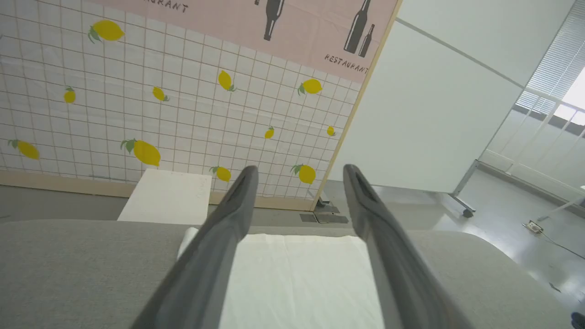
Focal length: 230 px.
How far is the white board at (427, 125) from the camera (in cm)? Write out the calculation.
Actual size ≈ 77.3 cm
Opposite edges: (401, 186), (458, 54)
Size in pixels = √((458 - 401)² + (186 - 54)²) = 144 px
Depth = focal length × actual size / size in pixels = 230 × 77.3 / 144 = 123.5 cm
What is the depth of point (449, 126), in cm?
125.7
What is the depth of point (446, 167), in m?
1.432
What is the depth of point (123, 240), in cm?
30.5
